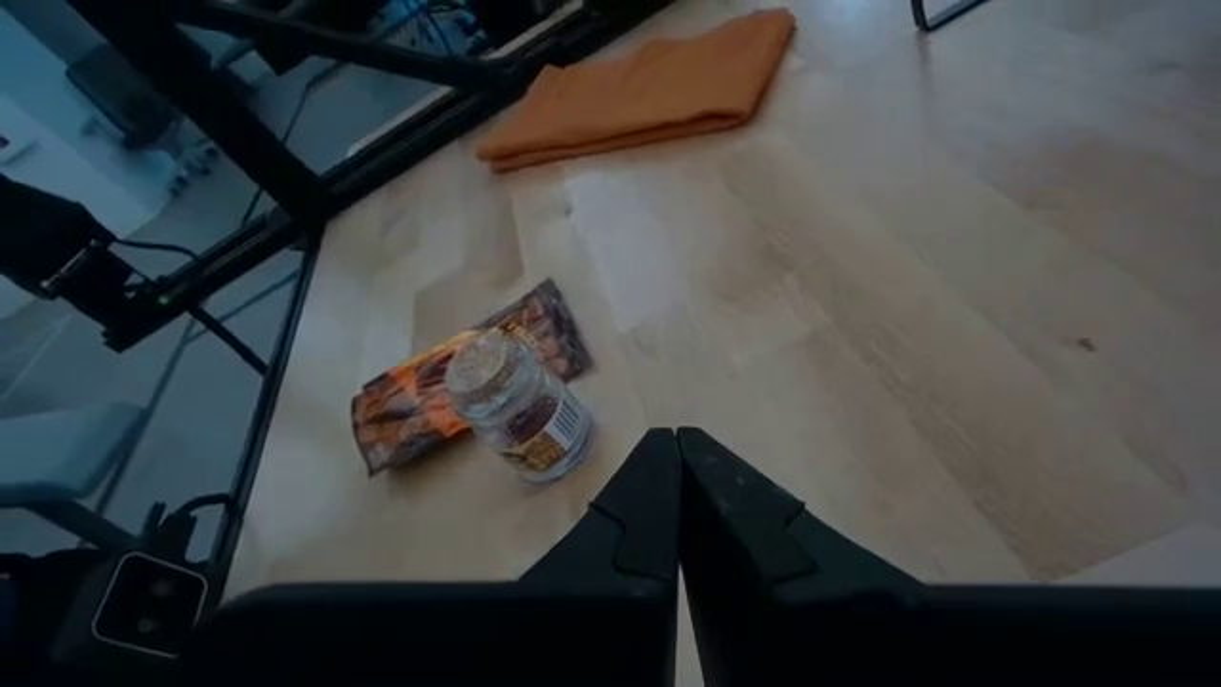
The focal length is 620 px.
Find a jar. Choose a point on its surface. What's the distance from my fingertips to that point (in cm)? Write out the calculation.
Where the fingertips would meet: at (675, 451), depth ≈ 10.9 cm
Jar: at (523, 413), depth ≈ 24.1 cm
Forward = object depth - fingertip depth = 24.1 - 10.9 = 13.2 cm
Right of the fingertips ≈ -4.6 cm
Down from the fingertips ≈ 0.8 cm
Straight-line distance = √(forward² + right² + down²) = √(13.2² + (-4.6)² + 0.8²) = 14.0 cm
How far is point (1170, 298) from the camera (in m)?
0.195
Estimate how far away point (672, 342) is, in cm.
28.6
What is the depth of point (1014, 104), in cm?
28.2
